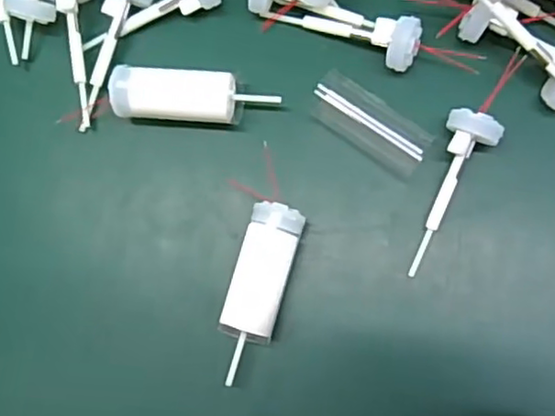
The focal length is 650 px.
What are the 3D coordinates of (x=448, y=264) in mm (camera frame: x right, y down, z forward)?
(66, 22, 248)

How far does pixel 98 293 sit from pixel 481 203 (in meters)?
0.163

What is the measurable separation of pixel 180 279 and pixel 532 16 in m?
0.178

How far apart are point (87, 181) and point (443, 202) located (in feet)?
0.492

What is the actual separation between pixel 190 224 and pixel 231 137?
4.0 cm

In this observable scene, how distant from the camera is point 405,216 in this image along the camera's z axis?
0.253 m

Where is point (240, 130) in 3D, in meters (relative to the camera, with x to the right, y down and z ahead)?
(-0.015, -0.032, 0.270)

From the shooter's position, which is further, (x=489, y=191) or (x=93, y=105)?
(x=93, y=105)

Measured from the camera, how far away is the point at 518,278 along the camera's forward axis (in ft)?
0.806

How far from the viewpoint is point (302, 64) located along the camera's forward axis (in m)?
0.272

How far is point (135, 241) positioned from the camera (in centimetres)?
27.5

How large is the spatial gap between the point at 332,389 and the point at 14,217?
6.12 inches

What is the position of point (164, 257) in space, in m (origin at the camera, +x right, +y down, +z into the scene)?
(-0.047, 0.020, 0.271)

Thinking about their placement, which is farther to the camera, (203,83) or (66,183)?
(66,183)

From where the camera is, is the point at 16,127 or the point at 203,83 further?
the point at 16,127

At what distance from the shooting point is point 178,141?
0.274 m

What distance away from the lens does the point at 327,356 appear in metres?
0.252

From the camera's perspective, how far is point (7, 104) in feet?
0.942

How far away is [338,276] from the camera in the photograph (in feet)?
0.836

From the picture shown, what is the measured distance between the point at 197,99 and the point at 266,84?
0.108 ft

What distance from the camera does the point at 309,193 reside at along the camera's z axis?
0.263 m
